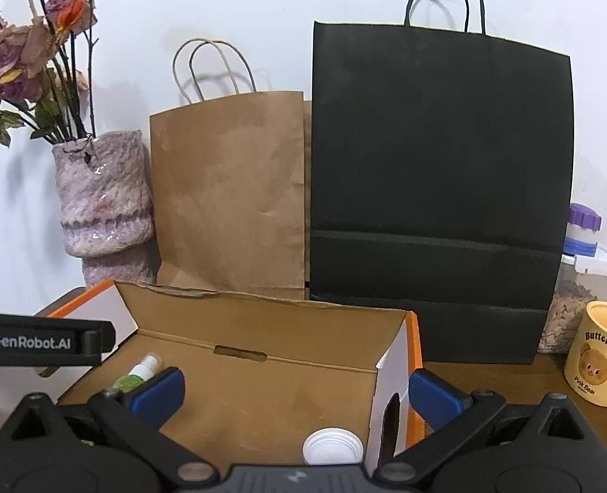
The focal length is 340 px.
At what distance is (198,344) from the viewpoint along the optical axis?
354mm

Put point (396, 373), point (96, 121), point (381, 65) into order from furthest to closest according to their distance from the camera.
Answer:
point (96, 121) > point (381, 65) > point (396, 373)

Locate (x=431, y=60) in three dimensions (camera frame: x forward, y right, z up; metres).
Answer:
(0.262, 0.113, 0.171)

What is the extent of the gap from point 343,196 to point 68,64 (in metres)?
0.337

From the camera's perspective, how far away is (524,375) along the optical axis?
29.0 cm

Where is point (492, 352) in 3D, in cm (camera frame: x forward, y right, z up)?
(31.4, 20.2, -10.7)

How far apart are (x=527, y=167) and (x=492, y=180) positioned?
0.127ft

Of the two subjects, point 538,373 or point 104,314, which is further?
point 104,314

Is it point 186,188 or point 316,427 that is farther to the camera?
point 186,188

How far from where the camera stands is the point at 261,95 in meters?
0.351

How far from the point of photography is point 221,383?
29.8cm

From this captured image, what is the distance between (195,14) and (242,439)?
50.7 cm

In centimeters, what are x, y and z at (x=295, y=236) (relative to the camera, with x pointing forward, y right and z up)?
(37.4, -0.9, 1.1)

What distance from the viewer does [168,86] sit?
42.0 cm

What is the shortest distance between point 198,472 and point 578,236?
1.267ft

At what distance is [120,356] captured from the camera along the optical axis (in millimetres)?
328

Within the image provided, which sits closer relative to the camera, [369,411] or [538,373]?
[369,411]

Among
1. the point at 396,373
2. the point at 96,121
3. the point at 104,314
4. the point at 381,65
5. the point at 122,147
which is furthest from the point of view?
the point at 96,121

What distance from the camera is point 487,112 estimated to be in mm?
261

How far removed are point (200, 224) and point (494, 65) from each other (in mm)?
356

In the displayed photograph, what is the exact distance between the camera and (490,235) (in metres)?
0.290

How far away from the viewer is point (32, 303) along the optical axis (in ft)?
2.029

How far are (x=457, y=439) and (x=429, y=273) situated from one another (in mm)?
266
